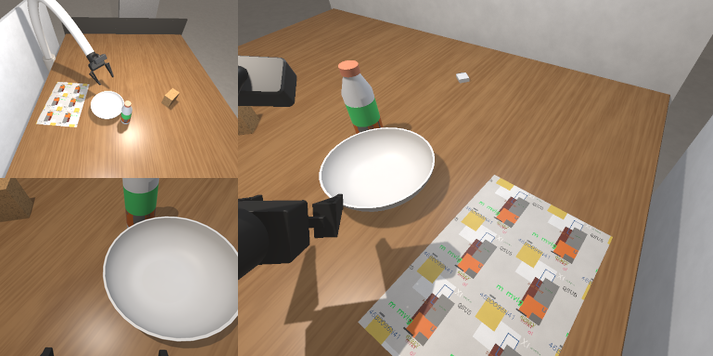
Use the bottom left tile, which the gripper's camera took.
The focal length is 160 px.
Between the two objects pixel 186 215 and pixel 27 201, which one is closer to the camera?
pixel 186 215

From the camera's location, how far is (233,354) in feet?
0.653

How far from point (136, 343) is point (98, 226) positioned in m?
0.220

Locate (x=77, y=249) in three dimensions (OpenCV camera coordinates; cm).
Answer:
(-7.7, -3.1, 30.1)

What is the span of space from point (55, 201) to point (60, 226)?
80mm

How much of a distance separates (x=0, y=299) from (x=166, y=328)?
26.2 cm

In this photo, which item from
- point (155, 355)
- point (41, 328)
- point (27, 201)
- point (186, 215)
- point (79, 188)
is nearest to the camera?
point (155, 355)

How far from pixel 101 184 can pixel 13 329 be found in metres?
0.339

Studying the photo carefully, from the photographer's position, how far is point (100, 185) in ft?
1.254

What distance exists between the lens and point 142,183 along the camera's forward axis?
20.8 centimetres

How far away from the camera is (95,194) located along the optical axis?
0.371m

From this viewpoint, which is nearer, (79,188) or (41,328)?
(41,328)

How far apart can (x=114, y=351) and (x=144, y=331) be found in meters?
0.064

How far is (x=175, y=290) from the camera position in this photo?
0.240m

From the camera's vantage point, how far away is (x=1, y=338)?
239 millimetres

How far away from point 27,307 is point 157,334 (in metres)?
0.202

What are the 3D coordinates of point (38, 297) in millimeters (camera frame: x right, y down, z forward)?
(-129, 50, 264)

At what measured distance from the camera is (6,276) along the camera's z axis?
11.43 inches

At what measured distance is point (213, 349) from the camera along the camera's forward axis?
204mm

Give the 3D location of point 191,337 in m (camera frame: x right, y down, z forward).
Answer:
(0.076, 0.074, 0.171)

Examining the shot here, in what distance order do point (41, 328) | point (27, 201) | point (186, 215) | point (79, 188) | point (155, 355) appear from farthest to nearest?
point (79, 188) → point (27, 201) → point (186, 215) → point (41, 328) → point (155, 355)

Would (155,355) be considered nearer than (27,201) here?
Yes

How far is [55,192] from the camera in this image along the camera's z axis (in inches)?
15.29
